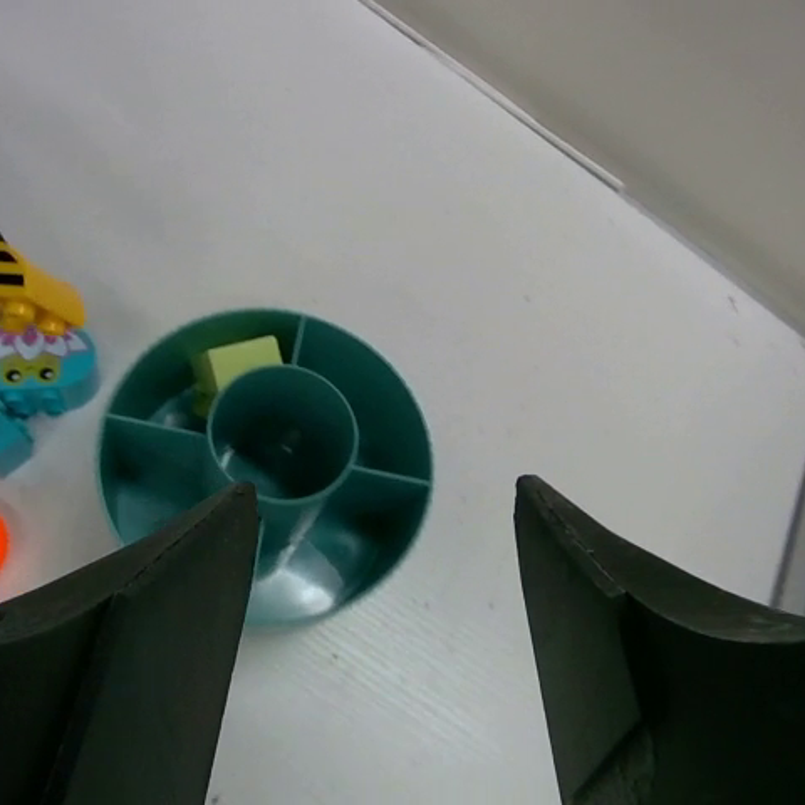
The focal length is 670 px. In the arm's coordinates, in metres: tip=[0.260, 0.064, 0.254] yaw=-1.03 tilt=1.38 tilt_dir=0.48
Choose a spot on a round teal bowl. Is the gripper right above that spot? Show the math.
Round teal bowl: at (314, 423)
Where the gripper would land: (256, 646)
Offset right in the picture ~ 0.008 m
Offset up in the picture ~ 0.091 m
Picture right, in the arm's axes = (cos(yaw), sin(yaw)) = (cos(-1.03), sin(-1.03)) = (0.515, -0.857)
Picture up, in the arm's axes = (-sin(yaw), cos(yaw)) = (0.857, 0.515)
Move = offset right * picture right + offset up * picture up = 0.008 * (0.515, -0.857) + 0.091 * (0.857, 0.515) = (0.082, 0.040) m
Goal = tip + move = (0.260, 0.064) + (0.082, 0.040) = (0.342, 0.104) m
Length of the move = sqrt(0.082**2 + 0.040**2) = 0.091 m
Lined up (within 0.02 m)? 0.091 >= 0.02, so no
